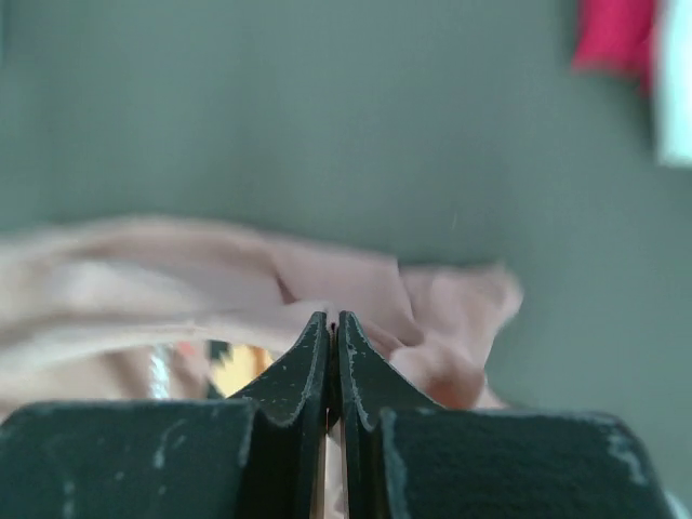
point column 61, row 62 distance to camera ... 36.2 cm.
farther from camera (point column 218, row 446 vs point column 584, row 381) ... Point column 584, row 381.
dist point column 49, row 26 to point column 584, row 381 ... 53.7 cm.
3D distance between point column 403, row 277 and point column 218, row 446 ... 30.2 cm.
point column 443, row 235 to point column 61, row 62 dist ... 35.9 cm.
